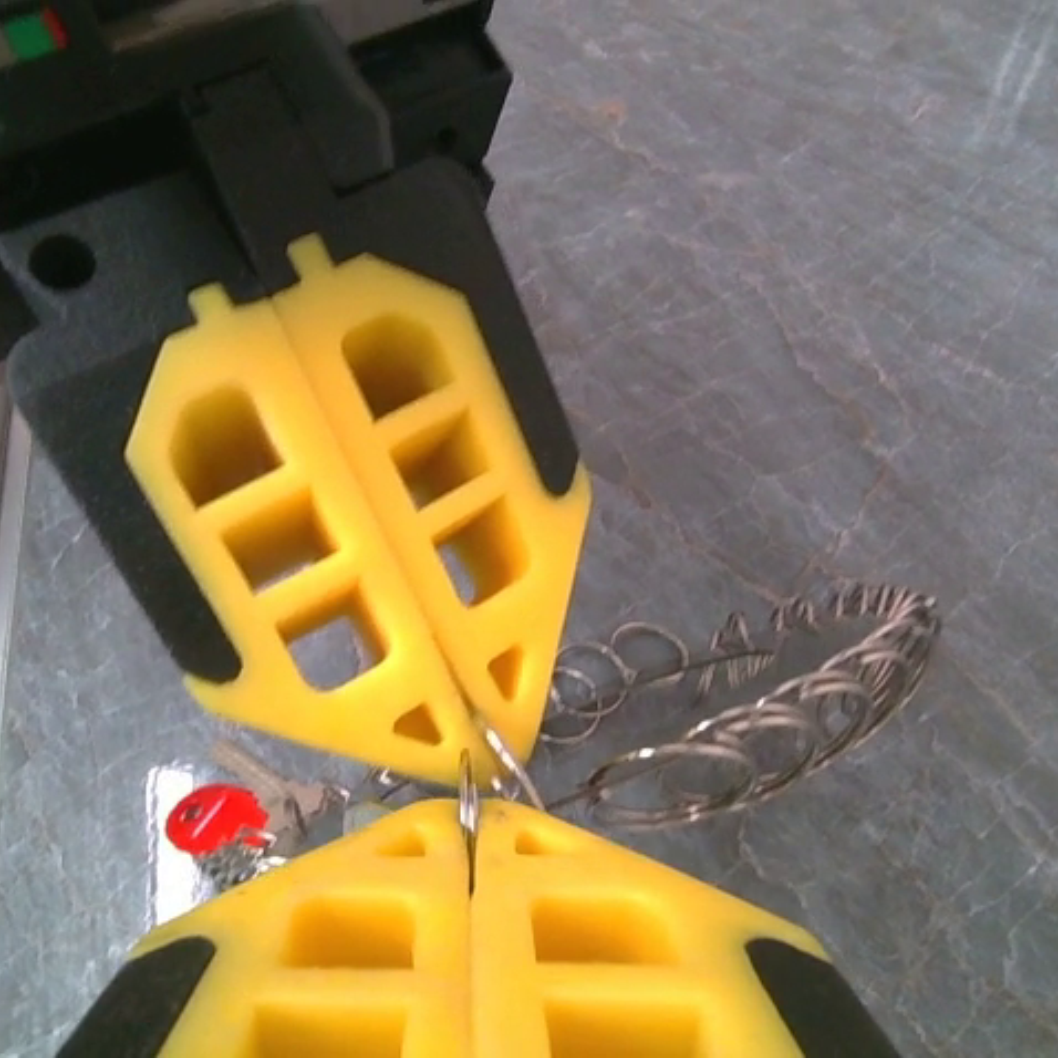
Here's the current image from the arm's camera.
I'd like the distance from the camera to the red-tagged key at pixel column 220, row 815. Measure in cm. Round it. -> About 24 centimeters
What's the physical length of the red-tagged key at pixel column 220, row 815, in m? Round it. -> About 0.03 meters
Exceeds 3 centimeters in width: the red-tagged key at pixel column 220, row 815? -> No
